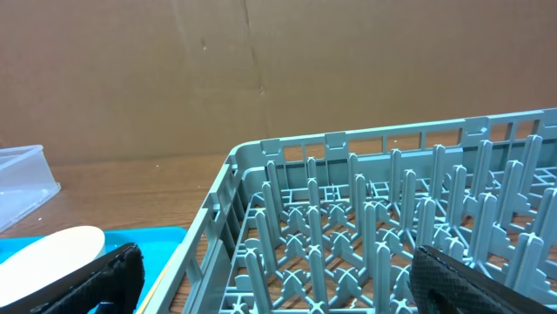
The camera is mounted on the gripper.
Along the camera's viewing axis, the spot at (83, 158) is 751 mm out.
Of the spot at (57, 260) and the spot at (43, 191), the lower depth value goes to the spot at (57, 260).
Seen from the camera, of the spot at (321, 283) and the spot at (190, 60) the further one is the spot at (190, 60).
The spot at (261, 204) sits 440 mm from the camera.
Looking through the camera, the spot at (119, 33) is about 591 mm away.
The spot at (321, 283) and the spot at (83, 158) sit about 763 mm from each other.
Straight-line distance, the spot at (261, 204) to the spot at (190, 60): 352 mm.
